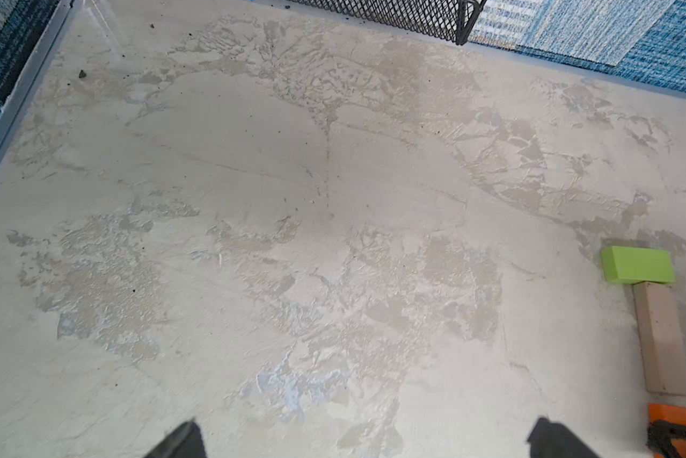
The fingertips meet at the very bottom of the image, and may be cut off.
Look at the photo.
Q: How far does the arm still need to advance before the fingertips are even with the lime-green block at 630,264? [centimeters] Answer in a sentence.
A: Ignoring sideways offset, the lime-green block at 630,264 is ahead of the fingertips along the tool axis by 22.3 centimeters.
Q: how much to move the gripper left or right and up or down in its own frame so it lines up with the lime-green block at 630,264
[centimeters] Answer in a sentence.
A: To line the gripper up with the lime-green block at 630,264 in its own frame, it should move 22.8 centimeters right and 8.2 centimeters down.
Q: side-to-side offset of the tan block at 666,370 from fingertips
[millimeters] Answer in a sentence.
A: To be in line with the tan block at 666,370, the fingertips should slide 245 millimeters right.
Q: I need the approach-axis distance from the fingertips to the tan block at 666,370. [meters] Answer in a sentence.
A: Looking down the gripper's axis, the fingertips are behind the tan block at 666,370 by 0.166 meters.
